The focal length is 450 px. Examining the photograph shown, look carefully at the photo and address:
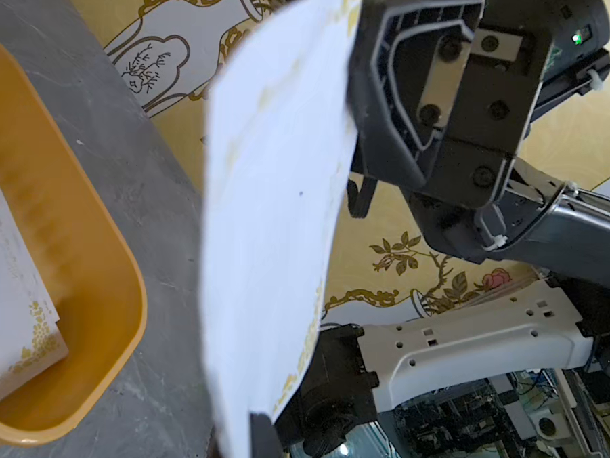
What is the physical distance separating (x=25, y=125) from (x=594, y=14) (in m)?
0.342

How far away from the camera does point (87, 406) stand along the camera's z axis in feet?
0.787

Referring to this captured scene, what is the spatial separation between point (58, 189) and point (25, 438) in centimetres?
17.2

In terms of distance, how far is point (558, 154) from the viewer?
2.350 feet

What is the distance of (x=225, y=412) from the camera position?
0.072 m

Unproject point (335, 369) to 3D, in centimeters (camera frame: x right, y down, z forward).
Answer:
(2.4, 12.0, 44.6)

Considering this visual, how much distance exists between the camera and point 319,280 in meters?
0.131

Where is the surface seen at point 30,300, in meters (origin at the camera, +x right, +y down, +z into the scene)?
(-0.188, 0.046, 0.291)

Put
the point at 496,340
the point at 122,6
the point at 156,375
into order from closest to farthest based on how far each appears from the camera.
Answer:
the point at 156,375
the point at 496,340
the point at 122,6

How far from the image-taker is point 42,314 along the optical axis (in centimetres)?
29.6

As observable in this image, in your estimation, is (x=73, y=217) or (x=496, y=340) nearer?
(x=73, y=217)

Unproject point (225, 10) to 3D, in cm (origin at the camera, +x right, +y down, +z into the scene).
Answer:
(-11.4, -29.3, 61.3)

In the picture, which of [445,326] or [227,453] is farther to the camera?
[445,326]

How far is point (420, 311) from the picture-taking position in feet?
2.747

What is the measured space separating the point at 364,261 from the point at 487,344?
0.362 metres

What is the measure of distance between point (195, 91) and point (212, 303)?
648mm

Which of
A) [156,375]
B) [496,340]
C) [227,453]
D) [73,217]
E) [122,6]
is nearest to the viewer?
[227,453]

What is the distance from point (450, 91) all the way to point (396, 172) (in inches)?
1.21

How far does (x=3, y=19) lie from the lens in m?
0.394

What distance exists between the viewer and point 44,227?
318 millimetres

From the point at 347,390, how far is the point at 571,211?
227 mm

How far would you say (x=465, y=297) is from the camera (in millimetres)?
825

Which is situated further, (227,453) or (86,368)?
(86,368)
